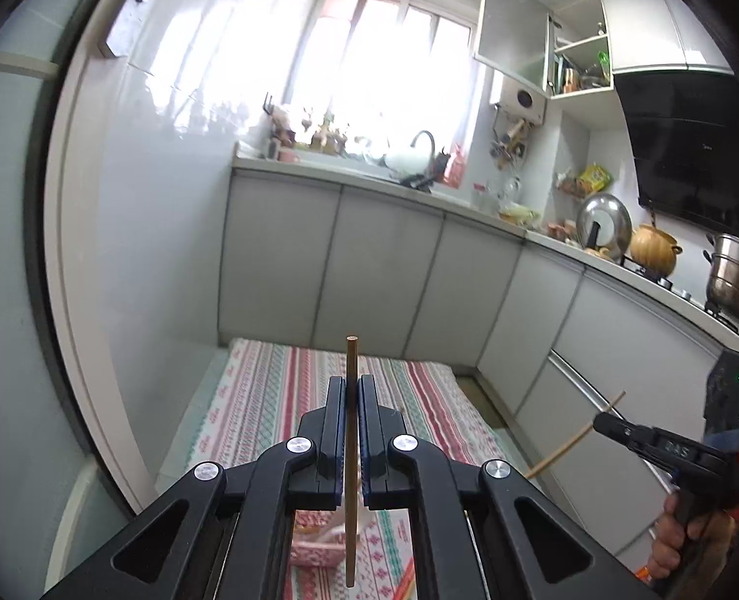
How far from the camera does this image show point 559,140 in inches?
50.08

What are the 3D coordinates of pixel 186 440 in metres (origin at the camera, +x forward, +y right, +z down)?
(0.710, -0.549, 0.422)

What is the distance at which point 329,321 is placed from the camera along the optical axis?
3.945ft

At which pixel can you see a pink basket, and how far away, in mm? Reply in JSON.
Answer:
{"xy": [312, 548], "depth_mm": 228}

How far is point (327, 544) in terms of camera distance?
235mm

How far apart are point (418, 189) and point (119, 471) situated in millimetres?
1243

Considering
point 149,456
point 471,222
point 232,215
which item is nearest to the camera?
point 149,456

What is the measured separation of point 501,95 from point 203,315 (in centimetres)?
184.6

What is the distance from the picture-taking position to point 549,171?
53.68 inches

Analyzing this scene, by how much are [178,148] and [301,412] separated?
0.626 m

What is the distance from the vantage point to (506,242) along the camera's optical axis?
46.96 inches

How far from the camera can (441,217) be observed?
1.112 metres

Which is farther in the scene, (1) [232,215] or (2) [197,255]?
(1) [232,215]

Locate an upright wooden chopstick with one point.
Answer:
[350,447]

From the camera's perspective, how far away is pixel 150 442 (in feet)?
1.744

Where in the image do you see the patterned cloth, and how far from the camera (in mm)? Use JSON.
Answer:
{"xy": [263, 403], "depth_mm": 542}

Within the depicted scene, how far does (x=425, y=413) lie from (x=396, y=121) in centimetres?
159.2

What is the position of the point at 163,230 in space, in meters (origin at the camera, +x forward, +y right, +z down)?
(0.536, -0.450, -0.159)

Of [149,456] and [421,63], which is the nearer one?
[149,456]

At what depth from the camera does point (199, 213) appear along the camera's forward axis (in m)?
0.728
